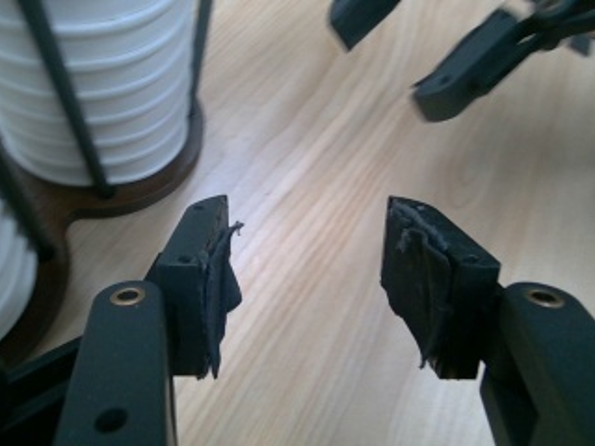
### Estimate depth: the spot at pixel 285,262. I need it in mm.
Maybe 203 millimetres.

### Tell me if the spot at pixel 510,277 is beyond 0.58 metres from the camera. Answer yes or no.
No

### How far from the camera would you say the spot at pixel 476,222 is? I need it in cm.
Approximately 24.9 centimetres.

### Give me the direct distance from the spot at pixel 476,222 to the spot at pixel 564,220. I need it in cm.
~6.7 centimetres

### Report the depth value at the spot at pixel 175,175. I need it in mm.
I'd estimate 198 millimetres.

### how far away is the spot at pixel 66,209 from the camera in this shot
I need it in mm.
That's 174 millimetres.

